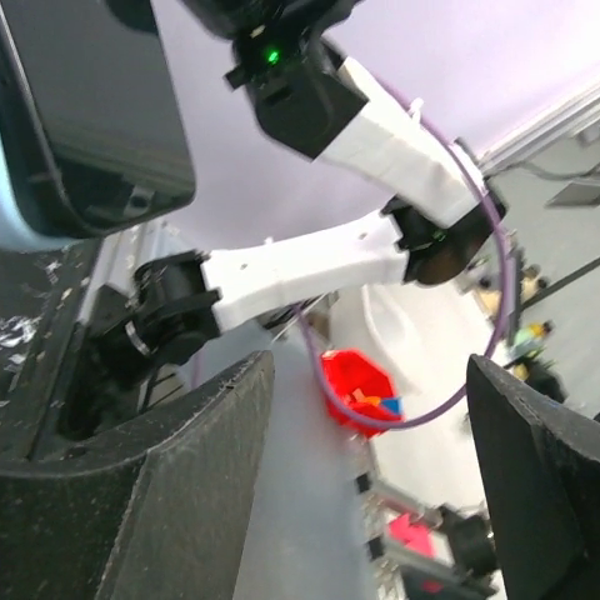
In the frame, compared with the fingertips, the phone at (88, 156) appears higher.
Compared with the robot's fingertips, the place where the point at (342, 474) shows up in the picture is lower.
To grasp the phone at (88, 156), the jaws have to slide left.
